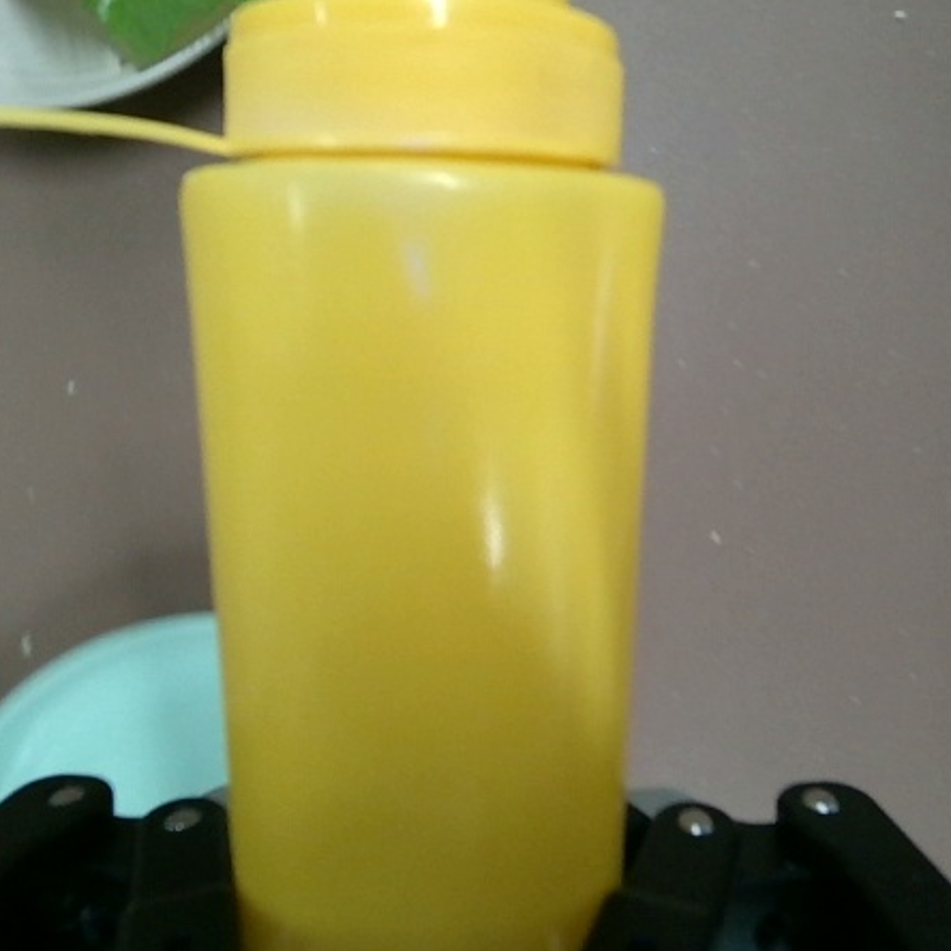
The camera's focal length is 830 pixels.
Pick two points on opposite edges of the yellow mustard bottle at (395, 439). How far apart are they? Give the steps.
True size ≈ 4.5 cm
Opposite edges: (204, 439), (643, 439)
Apparent size = 643 - 204 = 439 px
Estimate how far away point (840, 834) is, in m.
0.096
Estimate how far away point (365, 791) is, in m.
0.080
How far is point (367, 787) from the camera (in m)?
0.080
